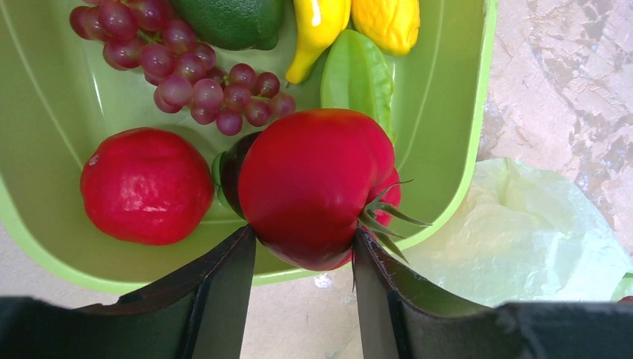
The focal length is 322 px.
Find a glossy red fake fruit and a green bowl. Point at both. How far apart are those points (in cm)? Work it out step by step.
Glossy red fake fruit: pixel (313, 183), depth ≈ 12.2 cm
Green bowl: pixel (455, 134), depth ≈ 22.3 cm
Gap across the image ≈ 10.2 cm
Depth gap = 22.3 - 12.2 = 10.1 cm
Total distance = √(gap across the image² + depth gap²) = √(10.2² + 10.1²) = 14.4 cm
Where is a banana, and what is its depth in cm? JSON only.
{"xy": [317, 30], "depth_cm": 19.5}
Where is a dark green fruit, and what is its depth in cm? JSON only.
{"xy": [228, 19], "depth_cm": 17.7}
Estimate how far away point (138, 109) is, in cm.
22.0
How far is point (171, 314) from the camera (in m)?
0.06
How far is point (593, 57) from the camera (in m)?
0.32
